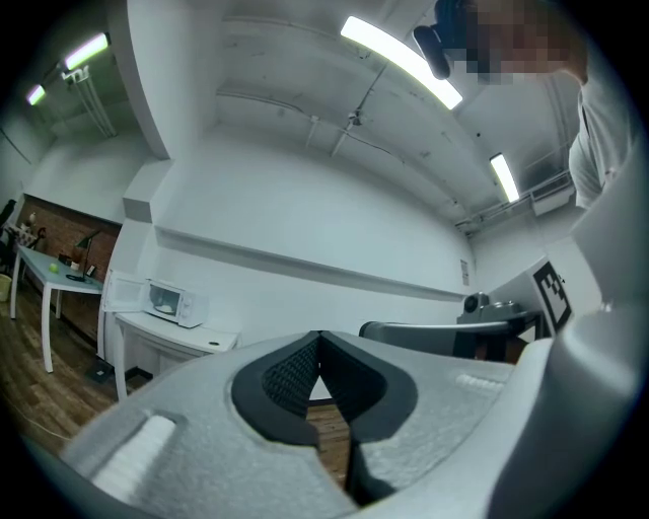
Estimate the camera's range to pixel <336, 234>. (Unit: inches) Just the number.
64.0

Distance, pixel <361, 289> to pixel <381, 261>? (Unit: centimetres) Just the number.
42.2

